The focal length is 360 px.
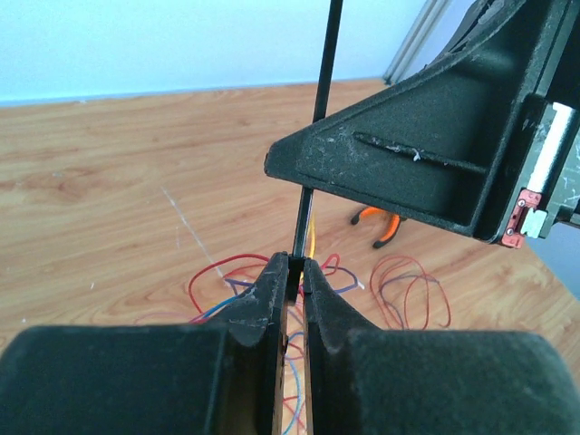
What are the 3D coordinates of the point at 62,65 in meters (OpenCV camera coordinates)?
(-0.326, -0.216, 0.488)

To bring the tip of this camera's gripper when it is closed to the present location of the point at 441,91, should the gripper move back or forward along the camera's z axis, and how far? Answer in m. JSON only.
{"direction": "back", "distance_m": 0.019}

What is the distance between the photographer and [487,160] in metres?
0.125

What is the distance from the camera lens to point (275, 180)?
21.42 inches

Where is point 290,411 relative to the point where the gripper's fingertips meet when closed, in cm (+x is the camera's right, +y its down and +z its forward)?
(-0.5, 18.1, 21.8)

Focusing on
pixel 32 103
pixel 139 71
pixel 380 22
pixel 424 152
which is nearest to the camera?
pixel 424 152

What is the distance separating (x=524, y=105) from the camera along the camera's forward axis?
0.118 meters

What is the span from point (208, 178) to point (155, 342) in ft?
1.612

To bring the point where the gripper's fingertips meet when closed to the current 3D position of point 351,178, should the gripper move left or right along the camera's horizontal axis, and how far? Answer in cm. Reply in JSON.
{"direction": "right", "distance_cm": 2.2}

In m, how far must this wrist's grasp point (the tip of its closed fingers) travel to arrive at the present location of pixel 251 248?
0.319

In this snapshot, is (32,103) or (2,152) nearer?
(2,152)

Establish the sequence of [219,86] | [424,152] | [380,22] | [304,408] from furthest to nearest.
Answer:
[380,22], [219,86], [424,152], [304,408]

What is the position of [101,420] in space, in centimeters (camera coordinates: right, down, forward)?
(-1.7, 1.7, 3.0)

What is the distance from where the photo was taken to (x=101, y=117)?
510 millimetres

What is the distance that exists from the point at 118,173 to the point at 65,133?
96mm

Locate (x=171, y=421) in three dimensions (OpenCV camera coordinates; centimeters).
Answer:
(-1.1, 1.7, 3.0)

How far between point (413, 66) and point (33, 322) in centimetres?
86.4

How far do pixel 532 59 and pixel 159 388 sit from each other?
0.467 feet

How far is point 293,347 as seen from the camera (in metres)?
0.115

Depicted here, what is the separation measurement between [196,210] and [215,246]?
60 mm

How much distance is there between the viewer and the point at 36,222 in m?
0.396

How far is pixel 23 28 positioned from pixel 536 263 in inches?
33.58

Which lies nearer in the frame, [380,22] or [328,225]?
[328,225]

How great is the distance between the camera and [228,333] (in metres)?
0.035

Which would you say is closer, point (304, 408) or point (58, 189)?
point (304, 408)

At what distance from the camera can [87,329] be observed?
1.38 inches

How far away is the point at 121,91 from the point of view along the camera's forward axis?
1.835ft
